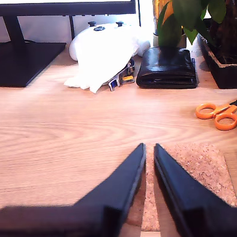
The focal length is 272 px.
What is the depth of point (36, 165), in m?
0.304
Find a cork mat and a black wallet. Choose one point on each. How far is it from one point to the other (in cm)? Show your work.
Cork mat: at (201, 168), depth ≈ 27.9 cm
Black wallet: at (166, 68), depth ≈ 43.1 cm
Gap across the image ≈ 11.9 cm
Depth gap = 43.1 - 27.9 = 15.2 cm
Distance = √(gap across the image² + depth gap²) = √(11.9² + 15.2²) = 19.3 cm
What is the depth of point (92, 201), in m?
0.080
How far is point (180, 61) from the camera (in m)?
0.448
